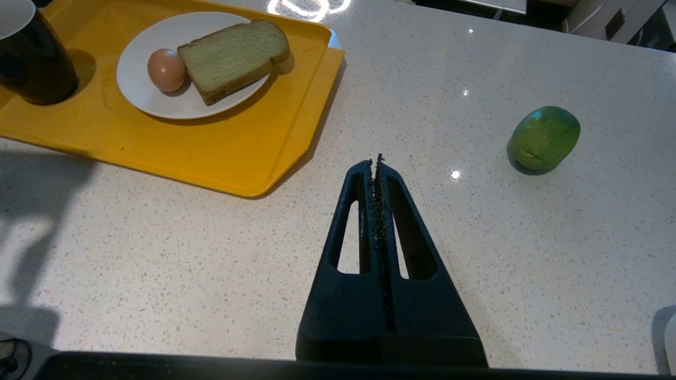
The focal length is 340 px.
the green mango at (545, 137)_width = 7.6 cm
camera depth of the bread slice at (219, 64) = 44.0 cm
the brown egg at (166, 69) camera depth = 41.7 cm
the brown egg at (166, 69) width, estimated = 4.4 cm
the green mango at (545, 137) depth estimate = 36.7 cm
